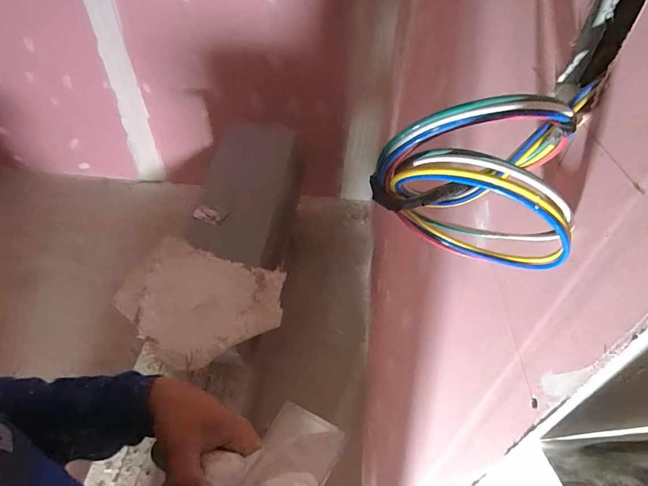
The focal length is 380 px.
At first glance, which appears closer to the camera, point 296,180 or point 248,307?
point 248,307

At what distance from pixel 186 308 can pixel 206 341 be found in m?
0.130

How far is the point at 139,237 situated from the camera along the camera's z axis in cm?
212.2

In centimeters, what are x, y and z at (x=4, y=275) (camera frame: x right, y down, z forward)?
(-155.6, 16.1, 195.3)

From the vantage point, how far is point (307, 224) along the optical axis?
2.306m

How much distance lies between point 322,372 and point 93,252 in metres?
1.344

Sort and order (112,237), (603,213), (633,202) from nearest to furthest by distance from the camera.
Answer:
(633,202) → (603,213) → (112,237)

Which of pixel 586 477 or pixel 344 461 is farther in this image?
pixel 344 461

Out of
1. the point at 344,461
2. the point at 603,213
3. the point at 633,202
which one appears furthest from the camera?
the point at 344,461

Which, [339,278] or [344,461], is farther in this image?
[339,278]

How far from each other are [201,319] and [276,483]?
3.310 ft

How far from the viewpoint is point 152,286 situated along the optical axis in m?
1.280

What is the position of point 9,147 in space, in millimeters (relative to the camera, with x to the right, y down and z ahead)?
(-1713, -521, 2180)

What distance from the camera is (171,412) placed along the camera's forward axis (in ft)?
1.155

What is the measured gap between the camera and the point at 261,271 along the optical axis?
132.9 centimetres

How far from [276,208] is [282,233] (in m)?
0.155

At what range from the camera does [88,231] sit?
2.180 m

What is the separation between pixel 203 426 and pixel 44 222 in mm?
2312

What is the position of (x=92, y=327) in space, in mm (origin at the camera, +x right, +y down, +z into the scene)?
(-1133, 413, 1937)

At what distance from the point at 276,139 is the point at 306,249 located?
2.205 feet

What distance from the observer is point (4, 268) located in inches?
77.24

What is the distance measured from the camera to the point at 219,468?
32.3 cm

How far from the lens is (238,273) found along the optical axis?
4.312 feet
